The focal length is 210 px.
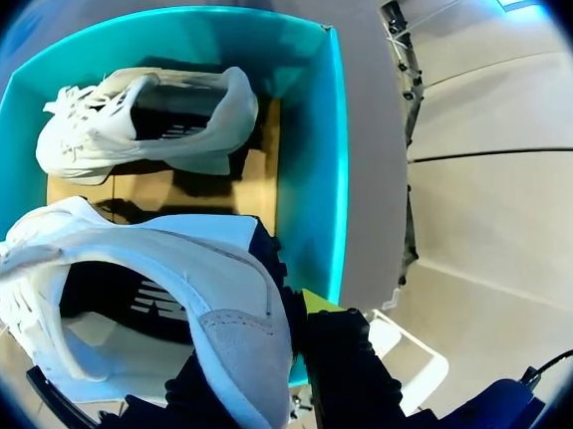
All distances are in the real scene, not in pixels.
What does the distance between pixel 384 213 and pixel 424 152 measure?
3.419 feet

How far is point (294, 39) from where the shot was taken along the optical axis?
132 millimetres

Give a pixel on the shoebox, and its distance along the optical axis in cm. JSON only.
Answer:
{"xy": [335, 166], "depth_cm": 13.1}

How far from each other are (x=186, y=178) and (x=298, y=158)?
131 mm

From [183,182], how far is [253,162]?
3.41 inches

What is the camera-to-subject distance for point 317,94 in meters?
0.150

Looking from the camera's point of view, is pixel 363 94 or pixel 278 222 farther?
pixel 363 94

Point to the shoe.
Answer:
[215, 286]

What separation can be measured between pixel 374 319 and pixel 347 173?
3.564 ft

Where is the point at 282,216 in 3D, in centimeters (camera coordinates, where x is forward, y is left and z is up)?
(23.7, 0.4, -0.2)

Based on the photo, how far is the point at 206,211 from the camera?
23.3 cm

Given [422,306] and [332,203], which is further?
[422,306]

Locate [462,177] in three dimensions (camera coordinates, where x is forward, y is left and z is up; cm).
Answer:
(77.8, -89.4, 18.0)

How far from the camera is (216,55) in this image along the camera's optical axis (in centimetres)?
15.1

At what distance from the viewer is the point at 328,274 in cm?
13.7

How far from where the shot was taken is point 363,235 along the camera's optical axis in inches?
12.18

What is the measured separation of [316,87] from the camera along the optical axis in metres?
0.151

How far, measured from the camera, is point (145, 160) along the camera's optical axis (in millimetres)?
205

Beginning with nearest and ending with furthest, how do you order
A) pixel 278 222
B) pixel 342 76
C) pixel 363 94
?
1. pixel 342 76
2. pixel 278 222
3. pixel 363 94
